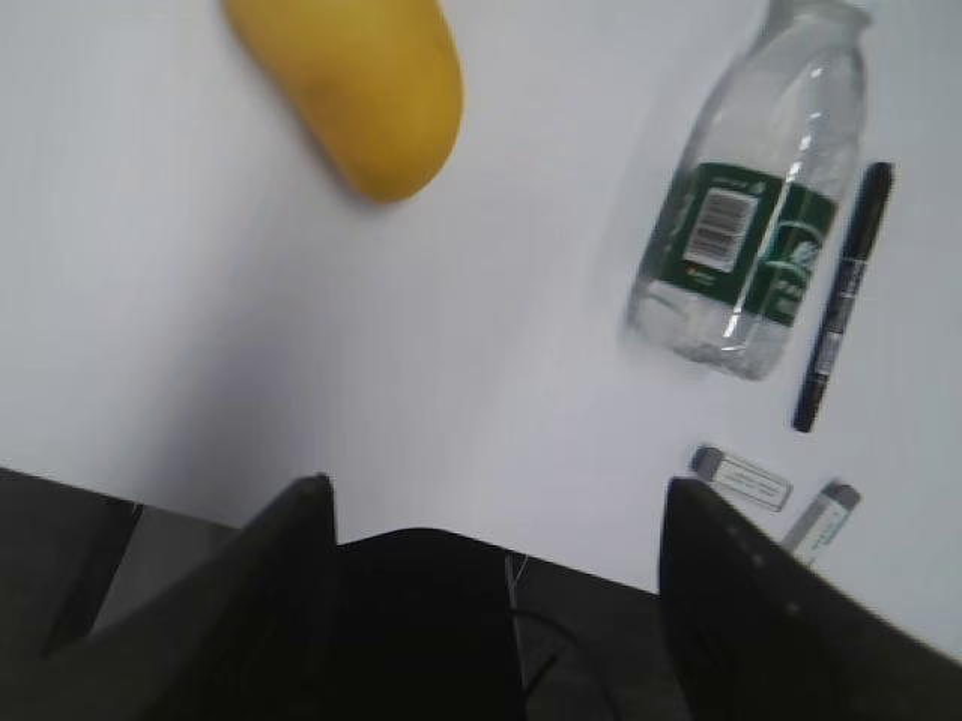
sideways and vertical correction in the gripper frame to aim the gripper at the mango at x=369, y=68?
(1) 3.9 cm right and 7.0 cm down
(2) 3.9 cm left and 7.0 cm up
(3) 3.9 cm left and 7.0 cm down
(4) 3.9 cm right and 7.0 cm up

2

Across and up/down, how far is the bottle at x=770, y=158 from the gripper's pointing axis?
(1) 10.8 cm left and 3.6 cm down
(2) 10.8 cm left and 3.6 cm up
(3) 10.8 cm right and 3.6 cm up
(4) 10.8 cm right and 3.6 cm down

3

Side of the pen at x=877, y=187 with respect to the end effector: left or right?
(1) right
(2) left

1

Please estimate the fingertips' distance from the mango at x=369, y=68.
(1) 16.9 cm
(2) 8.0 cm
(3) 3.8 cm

1

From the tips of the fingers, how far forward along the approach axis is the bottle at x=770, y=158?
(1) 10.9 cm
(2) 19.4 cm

2

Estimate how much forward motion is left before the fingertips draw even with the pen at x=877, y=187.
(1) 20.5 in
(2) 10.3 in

2

